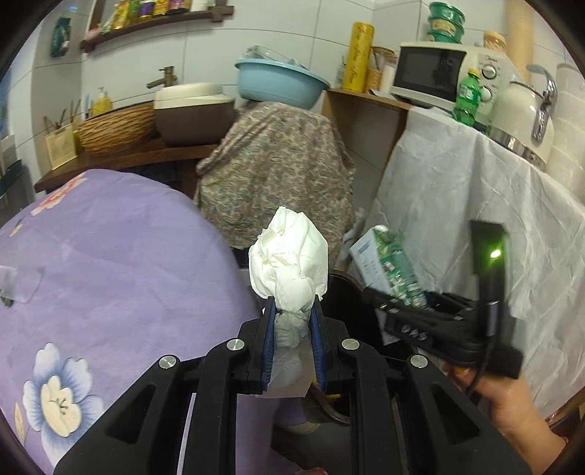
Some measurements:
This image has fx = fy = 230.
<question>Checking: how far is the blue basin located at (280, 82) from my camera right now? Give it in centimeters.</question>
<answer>The distance between the lens and the blue basin located at (280, 82) is 55.4cm.</answer>
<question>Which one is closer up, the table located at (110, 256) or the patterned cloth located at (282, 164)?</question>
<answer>In this photo, of the table located at (110, 256) and the patterned cloth located at (282, 164), the one closer to the camera is the table.</answer>
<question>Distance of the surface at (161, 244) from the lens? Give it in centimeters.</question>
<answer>The camera depth at the surface at (161, 244) is 22.8cm.</answer>
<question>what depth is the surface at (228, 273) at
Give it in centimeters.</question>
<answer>The surface at (228, 273) is at a depth of 22.8cm.</answer>
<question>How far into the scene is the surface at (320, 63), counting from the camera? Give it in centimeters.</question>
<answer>The surface at (320, 63) lies at roughly 81.8cm from the camera.</answer>
